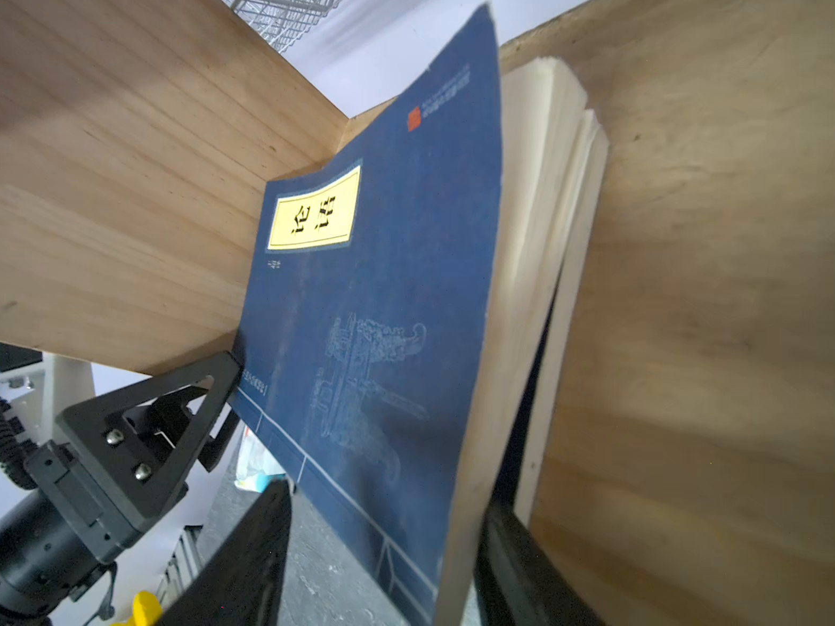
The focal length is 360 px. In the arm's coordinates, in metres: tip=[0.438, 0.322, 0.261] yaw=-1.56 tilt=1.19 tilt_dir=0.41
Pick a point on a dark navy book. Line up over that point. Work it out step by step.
Dark navy book: pixel (360, 340)
Spot straight below the gripper: (375, 499)
Error right in the image ≈ -0.005 m
Error up in the image ≈ 0.044 m
Image right, in the arm's axes = (cos(yaw), sin(yaw)) = (cos(-1.56), sin(-1.56)) = (0.011, -1.000)
Image up, in the arm's axes = (-sin(yaw), cos(yaw)) = (1.000, 0.011)
Move = error right × image right + error up × image up = -0.005 × (0.011, -1.000) + 0.044 × (1.000, 0.011) = (0.044, 0.005) m
Goal = tip + move = (0.438, 0.322) + (0.044, 0.005) = (0.482, 0.327) m
Distance to move = √(0.044² + 0.005²) = 0.044 m
Lined up before the move (within 0.02 m)? 0.044 ≥ 0.02, so no
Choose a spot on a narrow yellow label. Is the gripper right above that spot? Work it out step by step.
Narrow yellow label: pixel (314, 218)
Spot straight below the gripper: (375, 499)
Error right in the image ≈ -0.034 m
Error up in the image ≈ 0.111 m
Image right, in the arm's axes = (cos(yaw), sin(yaw)) = (cos(-1.56), sin(-1.56)) = (0.011, -1.000)
Image up, in the arm's axes = (-sin(yaw), cos(yaw)) = (1.000, 0.011)
Move = error right × image right + error up × image up = -0.034 × (0.011, -1.000) + 0.111 × (1.000, 0.011) = (0.111, 0.035) m
Goal = tip + move = (0.438, 0.322) + (0.111, 0.035) = (0.549, 0.357) m
Distance to move = √(0.111² + 0.035²) = 0.116 m
Lined up (within 0.02 m)? 0.116 ≥ 0.02, so no
